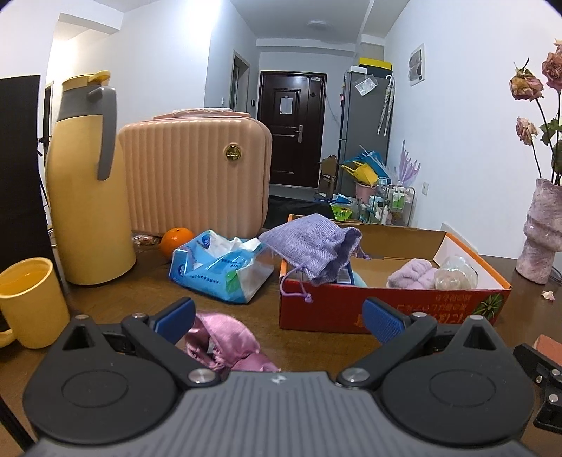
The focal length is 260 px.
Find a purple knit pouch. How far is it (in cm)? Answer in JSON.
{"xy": [319, 248], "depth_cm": 27.5}
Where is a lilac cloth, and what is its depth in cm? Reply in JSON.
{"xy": [235, 345], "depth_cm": 20.7}
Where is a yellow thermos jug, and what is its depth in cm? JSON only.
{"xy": [86, 186], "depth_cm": 28.0}
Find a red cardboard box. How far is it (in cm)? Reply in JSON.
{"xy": [336, 307], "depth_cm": 27.4}
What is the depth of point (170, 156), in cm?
42.3
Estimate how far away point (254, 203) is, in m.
0.450
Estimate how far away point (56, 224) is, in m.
0.283
